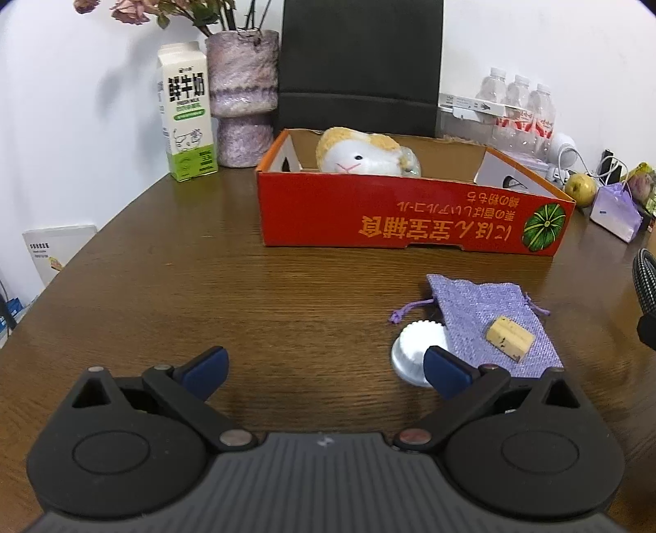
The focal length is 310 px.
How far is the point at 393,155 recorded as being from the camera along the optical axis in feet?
0.84

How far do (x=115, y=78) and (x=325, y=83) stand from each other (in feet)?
1.60

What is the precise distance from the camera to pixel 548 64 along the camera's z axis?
41.7 centimetres

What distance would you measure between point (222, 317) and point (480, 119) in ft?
1.59

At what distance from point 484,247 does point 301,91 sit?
35.2 centimetres

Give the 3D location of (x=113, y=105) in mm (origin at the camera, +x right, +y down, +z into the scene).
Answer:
(-479, -376, 487)

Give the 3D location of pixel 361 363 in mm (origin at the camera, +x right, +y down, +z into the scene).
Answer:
(20, 53, 174)

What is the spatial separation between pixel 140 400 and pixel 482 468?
96 mm

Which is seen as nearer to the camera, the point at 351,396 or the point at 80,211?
the point at 351,396

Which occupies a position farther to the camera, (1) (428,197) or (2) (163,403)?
(1) (428,197)

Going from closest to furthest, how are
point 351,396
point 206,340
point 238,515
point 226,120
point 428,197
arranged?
point 238,515, point 351,396, point 206,340, point 428,197, point 226,120

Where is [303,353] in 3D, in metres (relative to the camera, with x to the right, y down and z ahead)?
(-0.014, 0.048, 0.179)

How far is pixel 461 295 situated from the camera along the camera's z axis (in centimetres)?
20.8

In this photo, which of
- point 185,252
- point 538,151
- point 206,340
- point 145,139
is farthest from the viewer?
point 145,139

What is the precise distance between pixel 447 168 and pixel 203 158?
393 mm

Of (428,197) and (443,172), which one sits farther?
(443,172)

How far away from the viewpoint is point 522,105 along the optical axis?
47.0 cm

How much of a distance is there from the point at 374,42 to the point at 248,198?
0.31m

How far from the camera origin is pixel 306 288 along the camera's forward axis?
0.751ft

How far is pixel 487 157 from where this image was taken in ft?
1.37

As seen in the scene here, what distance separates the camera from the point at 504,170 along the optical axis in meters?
0.38

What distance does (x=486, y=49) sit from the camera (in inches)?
16.84

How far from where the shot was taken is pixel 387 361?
174 mm
